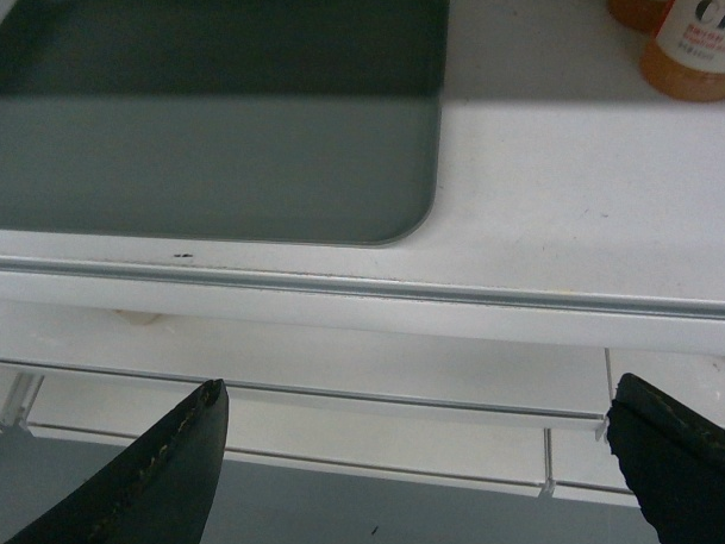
Estimate the camera's range to the spot at [501, 97]. [inches] No need to be exact.
13 inches, roughly.
Guess how far the spot at [593, 100] is from the lens. [inches] No need to be exact.
Maybe 12 inches.
Is the spot at [557, 20] less than 24 inches from the camera? Reply YES or NO.
YES
Between the spot at [283, 237] and the spot at [357, 402], how much farther out is the latter (inches)? No need to be exact.
Roughly 10 inches farther from the camera.
